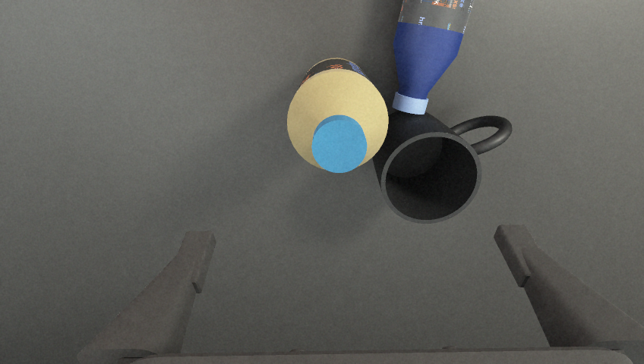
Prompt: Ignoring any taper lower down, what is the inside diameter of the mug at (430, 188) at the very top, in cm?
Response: 7.2cm

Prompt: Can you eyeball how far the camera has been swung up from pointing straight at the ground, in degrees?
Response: 23 degrees

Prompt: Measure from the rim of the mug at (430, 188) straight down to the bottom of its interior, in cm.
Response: 8.9cm

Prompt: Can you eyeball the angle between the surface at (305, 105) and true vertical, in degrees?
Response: 32 degrees

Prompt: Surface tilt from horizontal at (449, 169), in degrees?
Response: 89 degrees

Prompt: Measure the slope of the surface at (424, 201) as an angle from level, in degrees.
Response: 90 degrees

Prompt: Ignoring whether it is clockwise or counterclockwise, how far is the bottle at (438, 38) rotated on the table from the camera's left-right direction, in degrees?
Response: 80 degrees

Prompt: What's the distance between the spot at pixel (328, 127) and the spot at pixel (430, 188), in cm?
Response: 18.8cm

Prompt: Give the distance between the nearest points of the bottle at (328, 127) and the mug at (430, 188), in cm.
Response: 1.7cm

